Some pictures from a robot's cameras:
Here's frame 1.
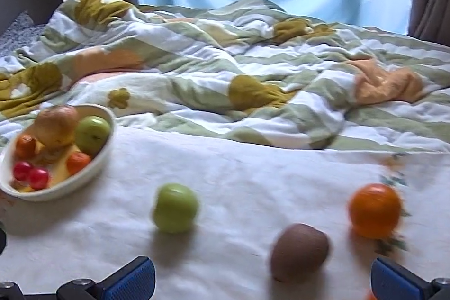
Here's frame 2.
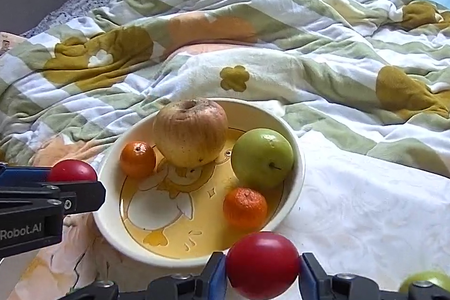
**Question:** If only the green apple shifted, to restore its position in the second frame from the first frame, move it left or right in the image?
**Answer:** right

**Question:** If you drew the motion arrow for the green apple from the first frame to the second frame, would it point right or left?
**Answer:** right

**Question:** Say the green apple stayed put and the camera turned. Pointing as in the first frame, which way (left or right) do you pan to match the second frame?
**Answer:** left

